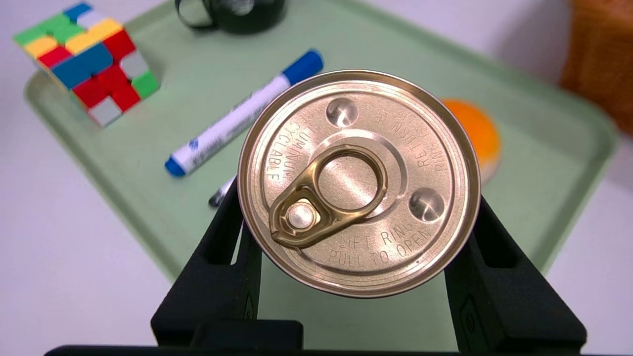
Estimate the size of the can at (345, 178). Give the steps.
Physical span ≈ 7.2 cm
Edge pixels: (244, 145), (474, 222)
Span in the image = √((474 − 244)² + (222 − 145)²) = 243 px
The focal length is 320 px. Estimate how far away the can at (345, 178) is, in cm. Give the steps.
Depth = focal length × physical span ÷ span in the image = 320 × 7.2 ÷ 243 = 9.5 cm
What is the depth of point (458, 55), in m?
0.270
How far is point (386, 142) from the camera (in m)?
0.099
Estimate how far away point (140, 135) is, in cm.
23.6
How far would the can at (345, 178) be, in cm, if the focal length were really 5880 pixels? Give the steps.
Depth = focal length × physical span ÷ span in the image = 5880 × 7.2 ÷ 243 = 174.2 cm
